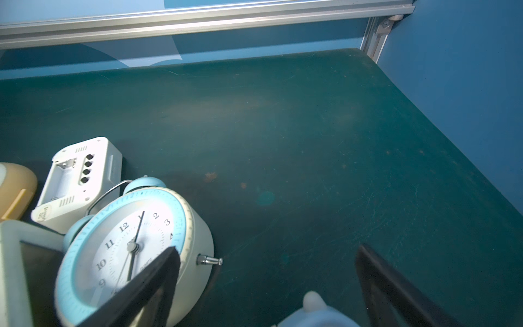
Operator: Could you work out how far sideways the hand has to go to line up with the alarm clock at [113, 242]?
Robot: Left by 10.5 centimetres
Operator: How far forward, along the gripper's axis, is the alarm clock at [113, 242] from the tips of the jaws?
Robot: Around 2.9 centimetres
